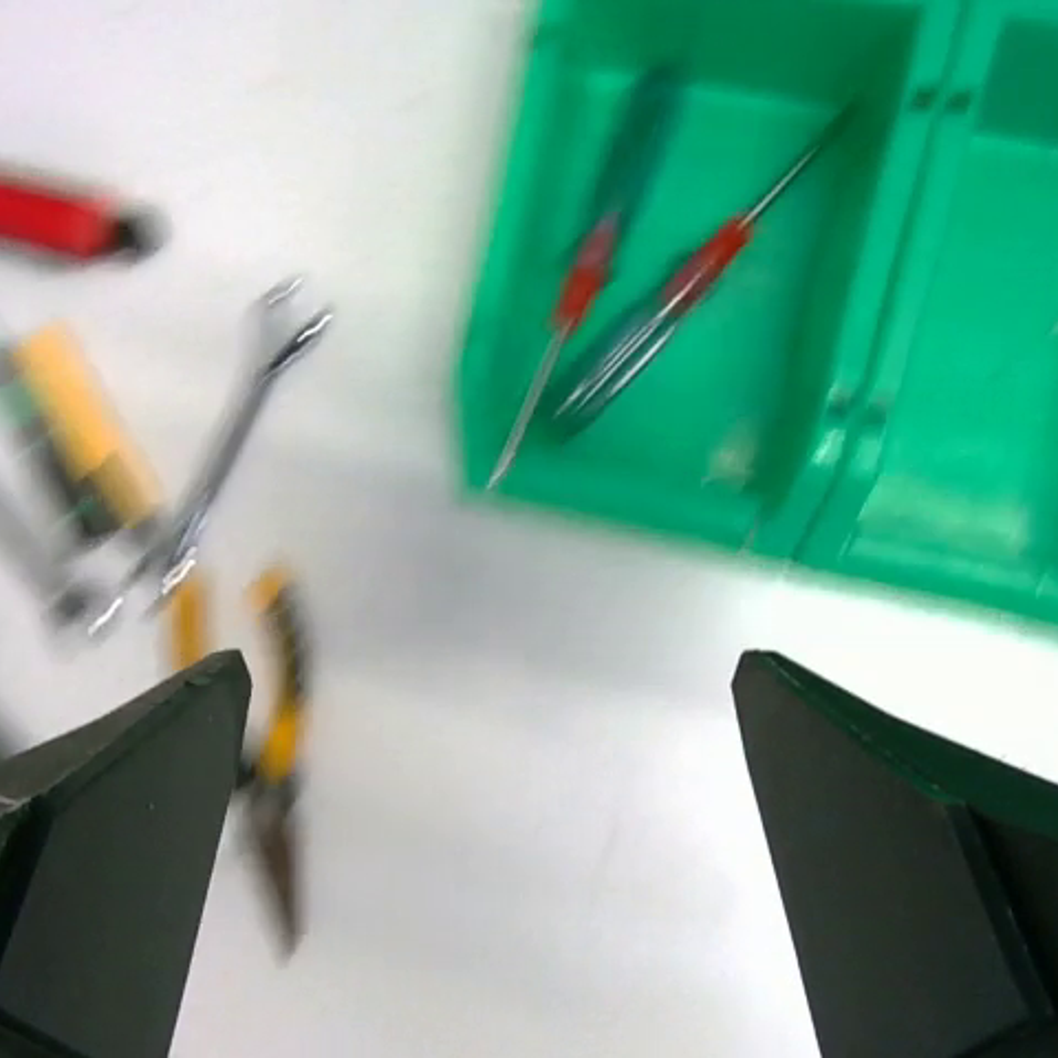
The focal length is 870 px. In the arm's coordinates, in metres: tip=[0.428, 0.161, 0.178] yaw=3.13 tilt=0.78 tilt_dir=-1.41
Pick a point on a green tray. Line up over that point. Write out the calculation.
Green tray: pixel (926, 391)
Going straight down, the gripper lands at: (576, 555)
Offset right in the picture ≈ 0.129 m
Offset up in the picture ≈ 0.062 m
Picture right, in the arm's axes = (cos(yaw), sin(yaw)) = (cos(3.13), sin(3.13)) = (-1.000, 0.012)
Picture up, in the arm's axes = (-sin(yaw), cos(yaw)) = (-0.012, -1.000)
Move = offset right × picture right + offset up × picture up = 0.129 × (-1.000, 0.012) + 0.062 × (-0.012, -1.000) = (-0.130, -0.060) m
Target = tip + move = (0.428, 0.161) + (-0.130, -0.060) = (0.298, 0.101) m
Distance to move = √((-0.130)² + (-0.060)²) = 0.143 m
Already lined up (within 0.02 m)? 0.143 ≥ 0.02, so no
